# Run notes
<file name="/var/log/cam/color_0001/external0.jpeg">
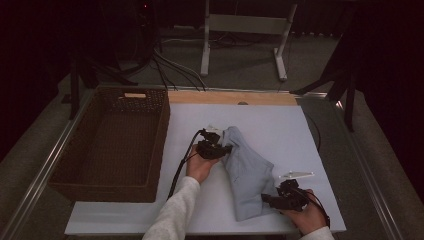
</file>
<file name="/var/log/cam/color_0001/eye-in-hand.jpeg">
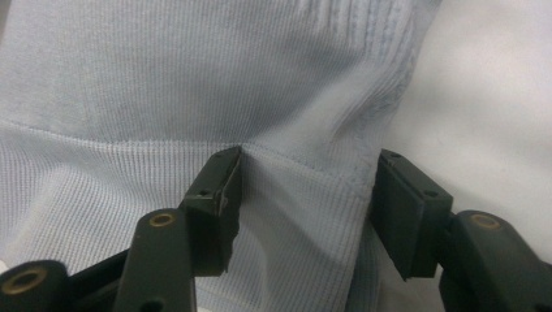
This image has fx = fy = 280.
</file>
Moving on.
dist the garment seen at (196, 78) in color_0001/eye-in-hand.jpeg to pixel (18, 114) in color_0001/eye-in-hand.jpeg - 9.9 cm.
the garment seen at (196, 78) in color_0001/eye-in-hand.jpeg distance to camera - 10.1 cm.
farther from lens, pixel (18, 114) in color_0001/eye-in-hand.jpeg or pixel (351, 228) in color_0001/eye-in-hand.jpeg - Pixel (18, 114) in color_0001/eye-in-hand.jpeg.
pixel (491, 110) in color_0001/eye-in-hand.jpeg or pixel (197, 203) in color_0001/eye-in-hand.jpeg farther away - Pixel (491, 110) in color_0001/eye-in-hand.jpeg.
